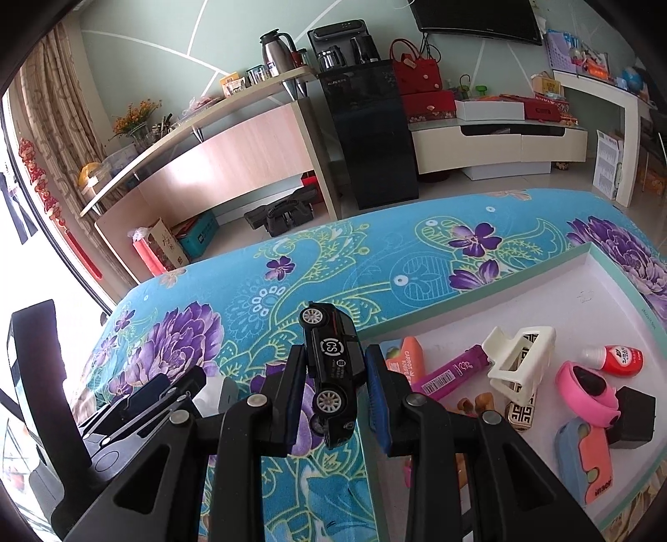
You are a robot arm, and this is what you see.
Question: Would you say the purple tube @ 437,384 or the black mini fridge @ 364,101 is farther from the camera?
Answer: The black mini fridge

